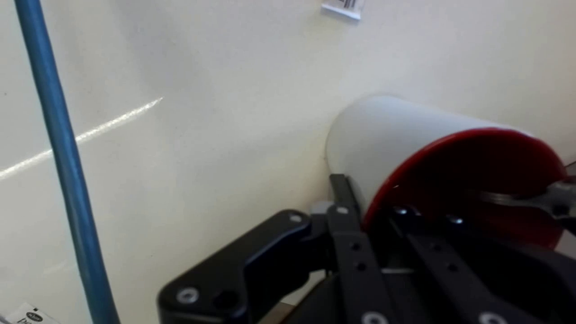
Between the point at (x=287, y=137) and the point at (x=537, y=255), the one closer to the camera is the point at (x=537, y=255).
Of the point at (x=183, y=254) and the point at (x=527, y=219), nearest the camera position is the point at (x=527, y=219).
The distance from the camera to the point at (x=321, y=151) is 23.7 cm.
For the point at (x=180, y=296) versus the point at (x=108, y=198), the deeper object is the point at (x=108, y=198).
The actual distance between the point at (x=527, y=219) and the point at (x=180, y=296) is close to 14.8 cm.
